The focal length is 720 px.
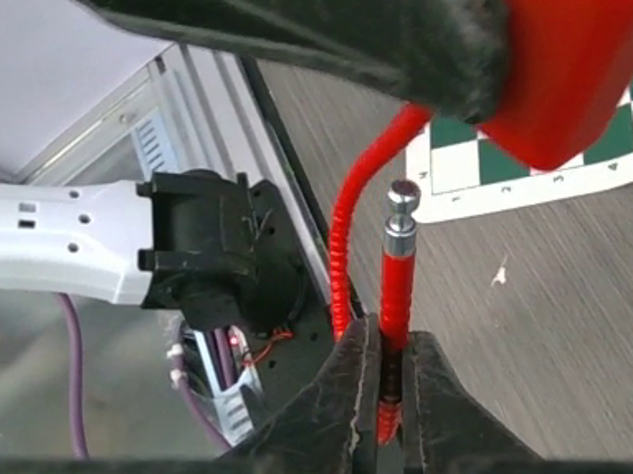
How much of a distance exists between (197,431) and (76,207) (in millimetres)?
228

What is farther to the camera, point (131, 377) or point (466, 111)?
point (131, 377)

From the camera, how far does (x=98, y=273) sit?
0.41m

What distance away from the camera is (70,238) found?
40.9 cm

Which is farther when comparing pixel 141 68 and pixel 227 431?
pixel 141 68

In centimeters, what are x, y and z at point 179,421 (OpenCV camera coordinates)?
(-10.7, 14.7, 58.0)

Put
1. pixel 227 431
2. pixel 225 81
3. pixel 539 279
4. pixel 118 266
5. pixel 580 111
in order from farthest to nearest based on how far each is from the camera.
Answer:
1. pixel 225 81
2. pixel 227 431
3. pixel 539 279
4. pixel 118 266
5. pixel 580 111

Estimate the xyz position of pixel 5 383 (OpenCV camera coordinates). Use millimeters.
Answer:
(-287, 138, 704)

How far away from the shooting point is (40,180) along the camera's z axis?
2.559 ft

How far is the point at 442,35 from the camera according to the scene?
8.4cm

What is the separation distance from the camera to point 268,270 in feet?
1.68

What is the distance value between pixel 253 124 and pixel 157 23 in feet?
1.72

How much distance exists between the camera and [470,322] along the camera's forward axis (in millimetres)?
474

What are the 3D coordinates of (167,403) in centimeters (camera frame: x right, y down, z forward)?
(-11.8, 13.5, 59.2)

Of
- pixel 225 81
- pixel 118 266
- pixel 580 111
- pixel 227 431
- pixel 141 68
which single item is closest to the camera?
pixel 580 111

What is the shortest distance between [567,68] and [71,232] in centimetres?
36.7

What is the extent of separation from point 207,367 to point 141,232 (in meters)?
0.19

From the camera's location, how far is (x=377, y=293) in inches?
20.56

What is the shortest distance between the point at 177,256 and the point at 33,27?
1.178ft

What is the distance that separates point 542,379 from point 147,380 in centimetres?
33.2

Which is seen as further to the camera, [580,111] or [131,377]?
[131,377]

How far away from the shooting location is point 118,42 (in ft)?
2.35

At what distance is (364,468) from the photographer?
80 mm
